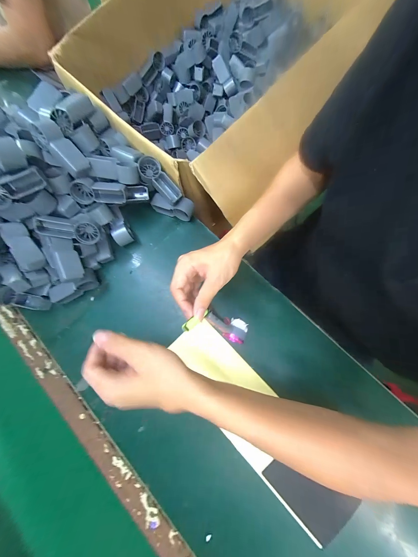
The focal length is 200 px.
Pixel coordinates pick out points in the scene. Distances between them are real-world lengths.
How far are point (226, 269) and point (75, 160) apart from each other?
0.319 meters

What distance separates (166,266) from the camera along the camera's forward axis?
1.415 ft

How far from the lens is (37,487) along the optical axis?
0.411m

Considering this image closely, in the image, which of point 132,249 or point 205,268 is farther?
point 132,249

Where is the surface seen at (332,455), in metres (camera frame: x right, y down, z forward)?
(0.133, 0.190, 0.218)

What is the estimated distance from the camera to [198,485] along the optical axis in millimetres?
383

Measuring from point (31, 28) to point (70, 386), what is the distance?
0.906m

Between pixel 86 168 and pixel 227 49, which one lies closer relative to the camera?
pixel 86 168

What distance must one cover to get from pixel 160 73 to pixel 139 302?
2.304 feet

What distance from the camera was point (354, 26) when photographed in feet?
1.199

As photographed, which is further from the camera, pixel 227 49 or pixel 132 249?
pixel 227 49

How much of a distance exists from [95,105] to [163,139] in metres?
0.261

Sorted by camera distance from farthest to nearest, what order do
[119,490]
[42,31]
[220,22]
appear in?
[220,22] > [42,31] > [119,490]

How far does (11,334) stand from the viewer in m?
0.398

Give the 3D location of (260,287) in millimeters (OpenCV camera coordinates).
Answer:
(100, 18, 395)

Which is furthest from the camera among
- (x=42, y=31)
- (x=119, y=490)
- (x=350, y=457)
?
(x=42, y=31)

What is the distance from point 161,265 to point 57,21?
77.6cm

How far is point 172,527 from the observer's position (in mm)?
325

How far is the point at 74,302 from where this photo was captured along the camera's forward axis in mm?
411

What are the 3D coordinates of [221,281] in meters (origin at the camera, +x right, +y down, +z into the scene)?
(0.018, 0.004, 0.294)

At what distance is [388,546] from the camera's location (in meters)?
0.546

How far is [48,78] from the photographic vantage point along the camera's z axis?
760 millimetres

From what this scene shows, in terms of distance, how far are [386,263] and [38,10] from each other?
96.7cm
